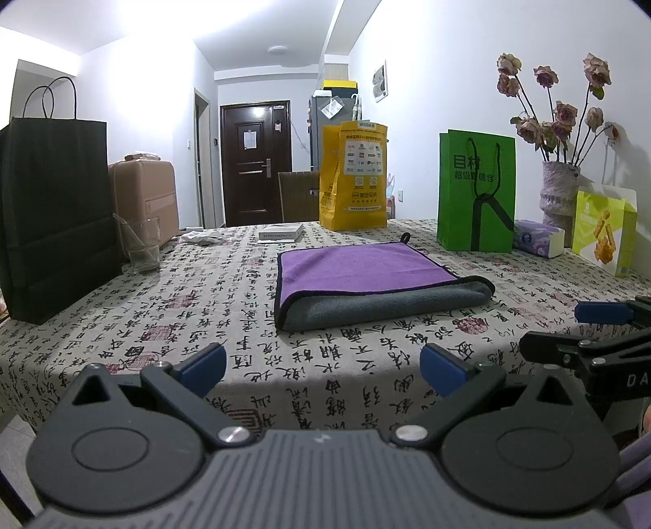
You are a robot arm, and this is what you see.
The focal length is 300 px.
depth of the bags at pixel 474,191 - 58.6 cm
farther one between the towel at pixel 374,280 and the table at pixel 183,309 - the towel
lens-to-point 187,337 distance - 31.5 cm
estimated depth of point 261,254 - 63.1 cm
